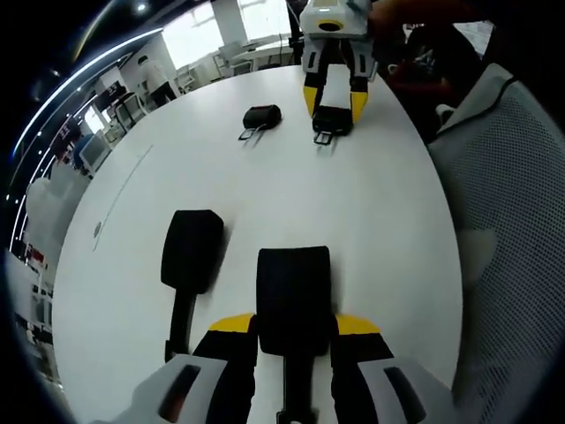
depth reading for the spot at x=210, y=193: 20.2 cm
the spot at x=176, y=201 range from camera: 20.7 cm
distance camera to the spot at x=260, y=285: 11.0 cm
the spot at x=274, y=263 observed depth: 11.4 cm
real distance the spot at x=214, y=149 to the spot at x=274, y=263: 21.6 cm
